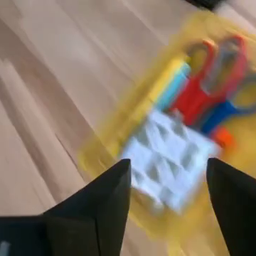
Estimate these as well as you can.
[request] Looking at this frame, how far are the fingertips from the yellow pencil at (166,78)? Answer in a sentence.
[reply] From the end effector fingertips to the yellow pencil at (166,78) it is 165 mm.
